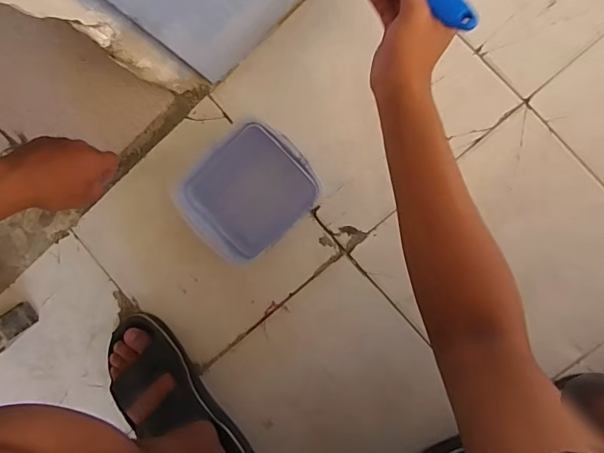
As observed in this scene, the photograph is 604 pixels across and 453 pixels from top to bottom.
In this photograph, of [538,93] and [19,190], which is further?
[538,93]

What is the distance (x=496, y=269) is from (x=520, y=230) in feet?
0.72

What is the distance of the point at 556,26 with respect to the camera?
1.881 feet

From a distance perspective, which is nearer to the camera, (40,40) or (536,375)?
(536,375)

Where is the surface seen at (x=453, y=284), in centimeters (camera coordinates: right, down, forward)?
(14.2, 5.3, 44.1)

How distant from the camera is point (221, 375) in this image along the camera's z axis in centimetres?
64.0

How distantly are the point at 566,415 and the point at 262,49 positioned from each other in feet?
1.72

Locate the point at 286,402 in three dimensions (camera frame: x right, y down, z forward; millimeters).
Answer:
(-27, 246, 638)

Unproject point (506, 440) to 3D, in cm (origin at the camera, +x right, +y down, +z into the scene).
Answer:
(14.9, 15.8, 36.0)

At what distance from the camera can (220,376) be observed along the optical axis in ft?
2.10

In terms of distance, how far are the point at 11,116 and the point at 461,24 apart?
0.64m

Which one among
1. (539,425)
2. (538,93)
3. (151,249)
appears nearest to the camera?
(539,425)

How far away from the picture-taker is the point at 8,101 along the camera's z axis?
620 millimetres

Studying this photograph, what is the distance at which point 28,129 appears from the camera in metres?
0.62

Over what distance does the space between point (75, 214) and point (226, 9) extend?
1.292ft

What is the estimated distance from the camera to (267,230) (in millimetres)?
615

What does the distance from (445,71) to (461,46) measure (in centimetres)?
3.8

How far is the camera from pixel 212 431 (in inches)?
23.83

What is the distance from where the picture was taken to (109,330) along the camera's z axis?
0.66 m

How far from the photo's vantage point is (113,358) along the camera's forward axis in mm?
630

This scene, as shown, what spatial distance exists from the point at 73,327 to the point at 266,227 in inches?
13.71

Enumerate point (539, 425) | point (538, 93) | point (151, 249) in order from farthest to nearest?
point (151, 249) > point (538, 93) > point (539, 425)
